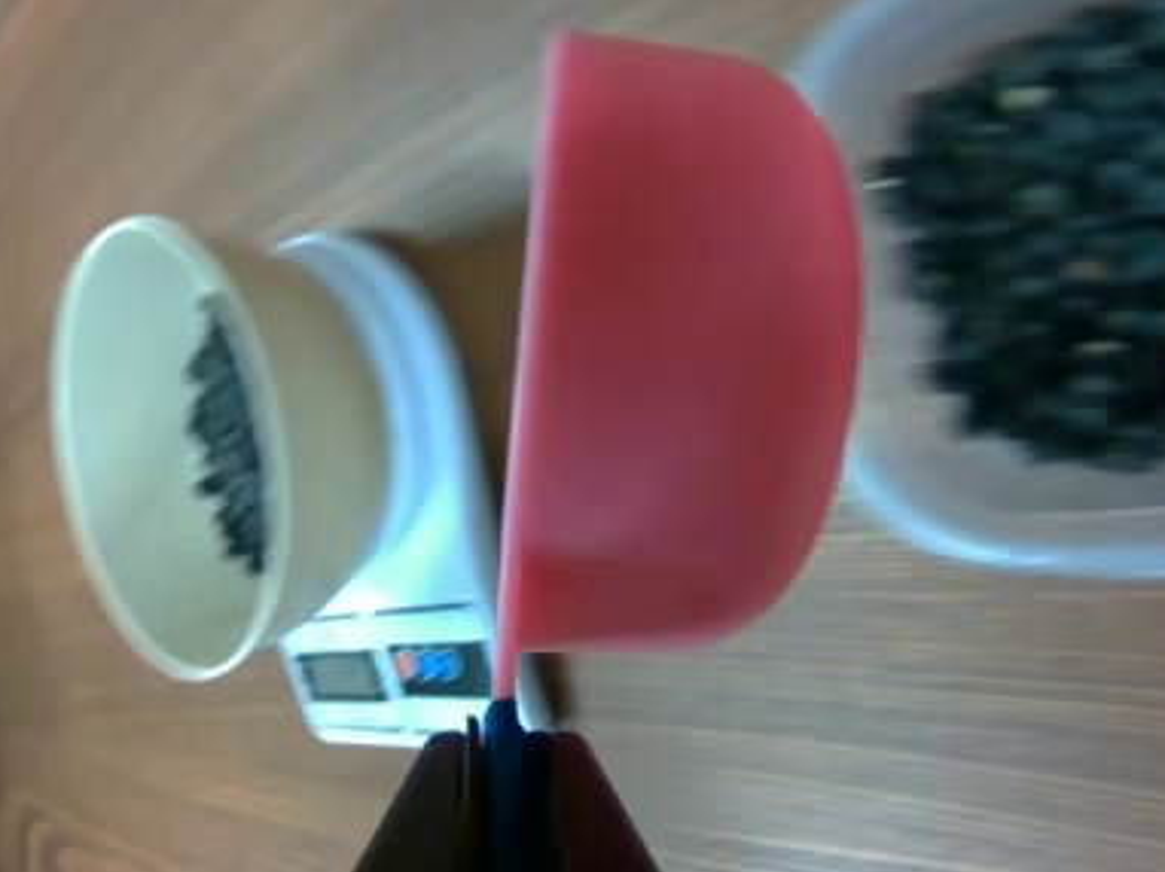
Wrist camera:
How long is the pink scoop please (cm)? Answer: 5.9 cm.
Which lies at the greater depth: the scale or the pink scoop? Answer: The scale.
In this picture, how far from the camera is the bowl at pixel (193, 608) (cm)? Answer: 40.0 cm.
